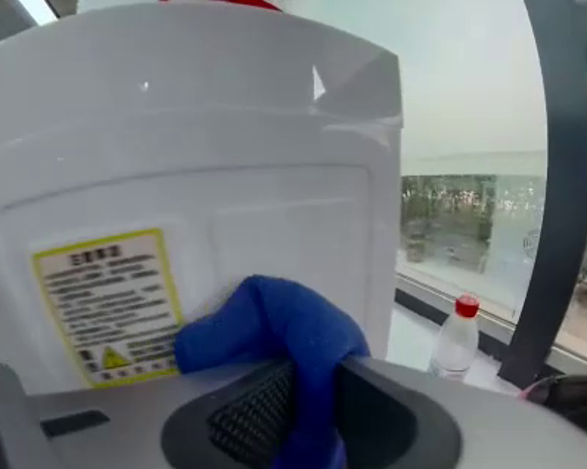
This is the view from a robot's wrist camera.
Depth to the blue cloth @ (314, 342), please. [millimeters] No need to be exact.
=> About 94mm
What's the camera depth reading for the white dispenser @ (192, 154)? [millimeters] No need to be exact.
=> About 82mm
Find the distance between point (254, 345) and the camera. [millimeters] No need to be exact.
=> About 101mm
